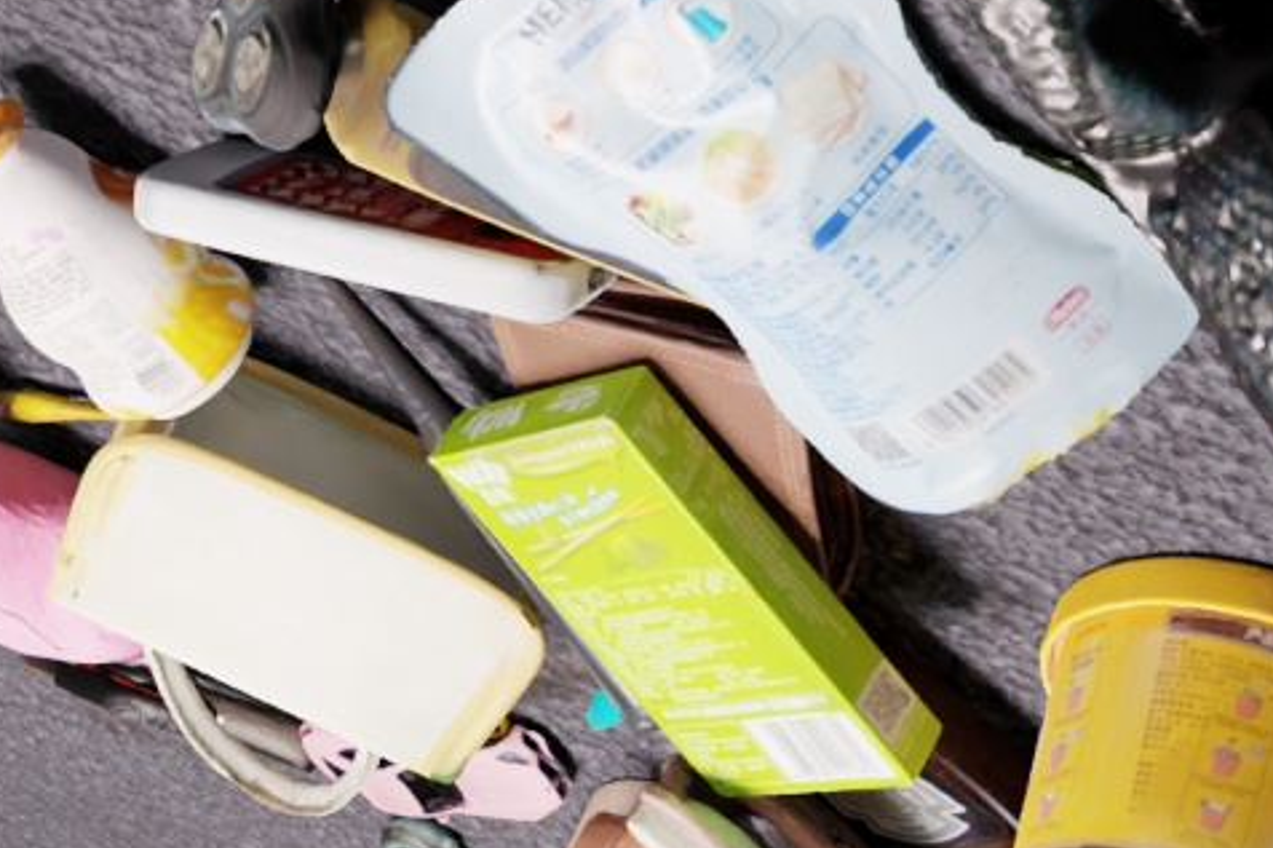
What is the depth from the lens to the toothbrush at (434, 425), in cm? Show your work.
Opposite edges: (351, 287), (618, 694)
Physical size across the line of sight ~ 15.4 cm
Apparent size = sqrt((618 - 351)**2 + (694 - 287)**2) = 487 px
Focal length ~ 2450 px
Depth = focal length * physical size / apparent size = 2450 * 15.4 / 487 = 77.5 cm
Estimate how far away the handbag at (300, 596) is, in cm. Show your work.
Opposite edges: (97, 452), (538, 674)
Physical size across the line of sight ~ 17.5 cm
Apparent size = sqrt((538 - 97)**2 + (674 - 452)**2) = 494 px
Depth = focal length * physical size / apparent size = 2450 * 17.5 / 494 = 86.8 cm
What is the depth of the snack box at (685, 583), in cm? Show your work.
Opposite edges: (520, 392), (853, 792)
Physical size across the line of sight ~ 15.7 cm
Apparent size = sqrt((853 - 520)**2 + (792 - 392)**2) = 520 px
Depth = focal length * physical size / apparent size = 2450 * 15.7 / 520 = 74.0 cm
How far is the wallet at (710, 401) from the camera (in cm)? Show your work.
Opposite edges: (491, 319), (860, 550)
Physical size across the line of sight ~ 13.0 cm
Apparent size = sqrt((860 - 491)**2 + (550 - 319)**2) = 435 px
Depth = focal length * physical size / apparent size = 2450 * 13.0 / 435 = 73.2 cm
